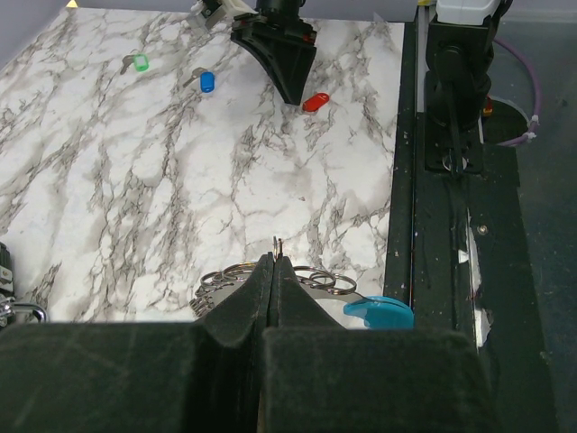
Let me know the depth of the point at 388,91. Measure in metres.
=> roughly 0.541 m
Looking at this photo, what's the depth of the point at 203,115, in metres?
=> roughly 0.540 m
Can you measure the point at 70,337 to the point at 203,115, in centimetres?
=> roughly 54.7 cm
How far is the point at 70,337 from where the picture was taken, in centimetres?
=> roughly 3.3 cm
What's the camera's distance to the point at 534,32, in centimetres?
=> roughly 59.0 cm
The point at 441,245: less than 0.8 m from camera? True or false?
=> true
